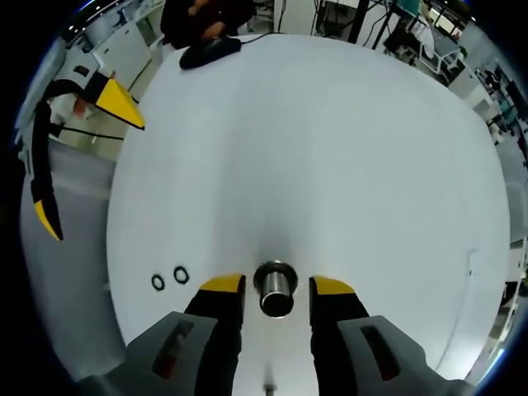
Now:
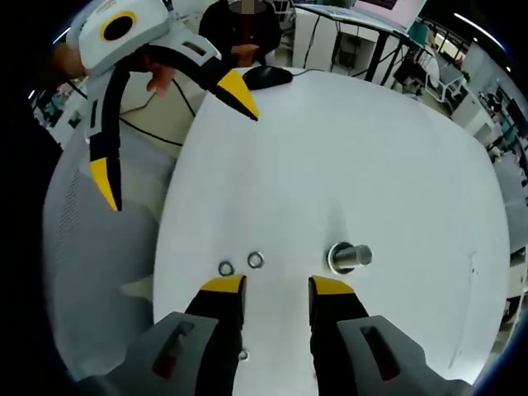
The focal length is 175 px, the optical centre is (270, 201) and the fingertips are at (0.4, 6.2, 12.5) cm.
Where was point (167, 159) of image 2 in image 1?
[106, 168]
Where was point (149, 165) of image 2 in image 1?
[88, 179]
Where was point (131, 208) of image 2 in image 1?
[78, 223]
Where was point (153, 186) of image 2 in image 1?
[94, 199]
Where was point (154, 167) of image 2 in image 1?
[93, 180]
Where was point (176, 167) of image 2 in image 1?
[116, 172]
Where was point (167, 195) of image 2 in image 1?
[110, 204]
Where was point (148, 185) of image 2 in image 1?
[89, 199]
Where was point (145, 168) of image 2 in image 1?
[85, 183]
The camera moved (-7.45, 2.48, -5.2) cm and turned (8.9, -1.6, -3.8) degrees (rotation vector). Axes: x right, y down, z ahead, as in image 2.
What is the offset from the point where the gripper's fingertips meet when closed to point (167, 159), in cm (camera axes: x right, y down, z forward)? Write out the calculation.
Same point in image 1: (106, 168)
Lens distortion: too large to triangulate
Depth ≈ 23.0 cm
Right of the camera ≈ -15.7 cm
Down from the camera ≈ -6.4 cm
Offset = (right, down, depth) - fingertips = (-15.7, -6.4, 23.0) - (0.4, 6.2, 12.5) = (-16.1, -12.6, 10.5) cm
Would closing now pinch that exact spot? no
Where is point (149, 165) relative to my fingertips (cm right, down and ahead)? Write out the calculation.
Same point in image 1: (88, 179)
Lens distortion: too large to triangulate
Depth ≈ 20.3 cm
Right of the camera ≈ -17.2 cm
Down from the camera ≈ -5.2 cm
Offset = (right, down, depth) - fingertips = (-17.2, -5.2, 20.3) - (0.4, 6.2, 12.5) = (-17.6, -11.4, 7.8) cm
Would closing now pinch that exact spot? no
